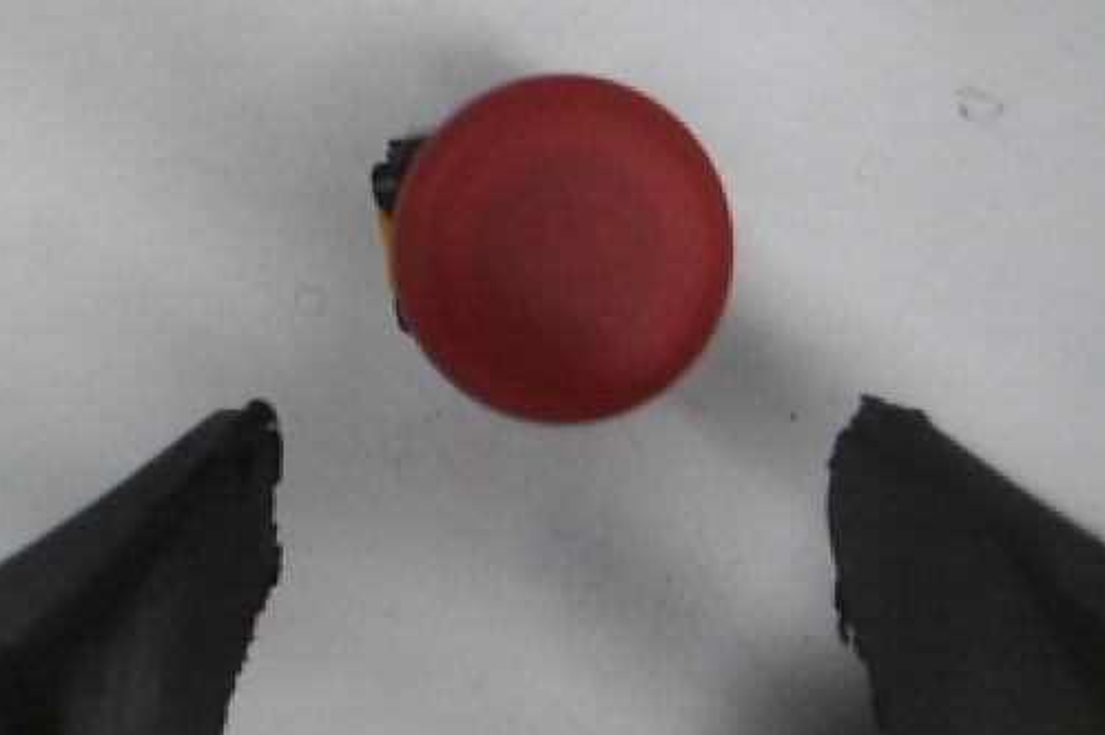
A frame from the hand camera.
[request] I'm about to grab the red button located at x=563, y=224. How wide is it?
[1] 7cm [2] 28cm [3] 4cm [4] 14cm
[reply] [3]
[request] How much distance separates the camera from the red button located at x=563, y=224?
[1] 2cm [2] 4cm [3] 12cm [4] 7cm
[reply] [3]
